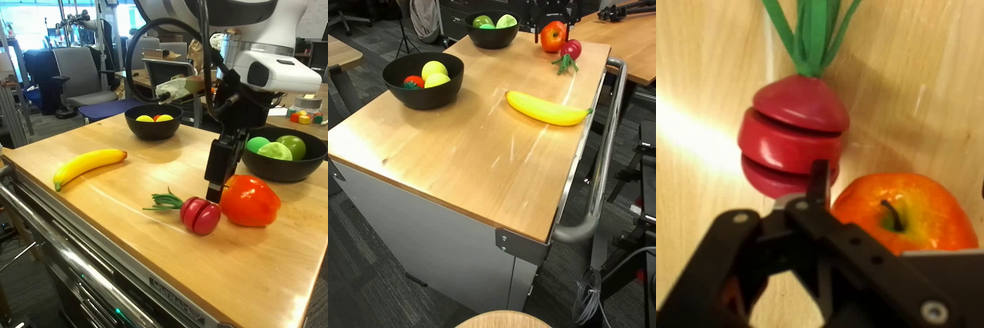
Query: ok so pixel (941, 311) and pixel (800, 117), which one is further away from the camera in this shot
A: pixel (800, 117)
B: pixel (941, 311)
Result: A
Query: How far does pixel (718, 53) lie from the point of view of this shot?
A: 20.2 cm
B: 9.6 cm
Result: A
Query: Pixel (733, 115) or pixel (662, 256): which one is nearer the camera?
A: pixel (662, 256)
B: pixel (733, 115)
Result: B
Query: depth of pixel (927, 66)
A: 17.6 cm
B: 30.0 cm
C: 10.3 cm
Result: A
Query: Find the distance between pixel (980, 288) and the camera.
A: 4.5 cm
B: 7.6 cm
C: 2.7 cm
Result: B
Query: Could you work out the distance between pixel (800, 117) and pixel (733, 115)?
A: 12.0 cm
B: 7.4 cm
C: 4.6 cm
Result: B
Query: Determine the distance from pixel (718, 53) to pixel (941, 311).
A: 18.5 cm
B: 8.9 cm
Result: A
